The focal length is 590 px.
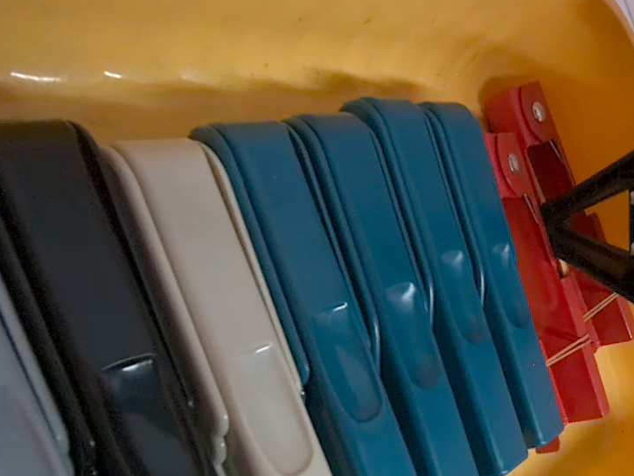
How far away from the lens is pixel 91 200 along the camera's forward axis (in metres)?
0.167

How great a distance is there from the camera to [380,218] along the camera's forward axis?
0.209 m

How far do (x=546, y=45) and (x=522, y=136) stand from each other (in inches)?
1.69

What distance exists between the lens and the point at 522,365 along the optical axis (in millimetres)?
230

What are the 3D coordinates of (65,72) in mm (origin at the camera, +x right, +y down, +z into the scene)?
(-65, -41, 205)

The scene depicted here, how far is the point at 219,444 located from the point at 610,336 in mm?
235

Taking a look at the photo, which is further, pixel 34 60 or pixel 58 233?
pixel 34 60

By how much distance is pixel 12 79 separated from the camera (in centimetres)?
19.8

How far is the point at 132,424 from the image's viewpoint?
0.153 meters

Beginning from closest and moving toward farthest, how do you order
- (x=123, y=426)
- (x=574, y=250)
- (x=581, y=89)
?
(x=123, y=426) < (x=574, y=250) < (x=581, y=89)

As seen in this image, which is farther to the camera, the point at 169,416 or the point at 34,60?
the point at 34,60

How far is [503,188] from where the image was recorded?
276 millimetres

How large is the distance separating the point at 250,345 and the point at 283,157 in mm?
57

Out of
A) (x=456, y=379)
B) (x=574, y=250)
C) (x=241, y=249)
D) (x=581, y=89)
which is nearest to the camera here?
(x=241, y=249)

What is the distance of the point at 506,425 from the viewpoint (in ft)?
0.704

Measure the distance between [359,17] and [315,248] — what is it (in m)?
0.088

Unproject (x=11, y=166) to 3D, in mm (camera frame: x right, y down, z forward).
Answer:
(-63, -13, 162)

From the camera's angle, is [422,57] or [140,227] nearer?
[140,227]

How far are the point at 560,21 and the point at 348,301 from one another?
7.08 inches

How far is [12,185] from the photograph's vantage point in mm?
160

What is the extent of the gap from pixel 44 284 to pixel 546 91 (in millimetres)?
256

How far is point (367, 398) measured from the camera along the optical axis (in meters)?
0.187

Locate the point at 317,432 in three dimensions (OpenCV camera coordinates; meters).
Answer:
(0.000, 0.056, 0.184)
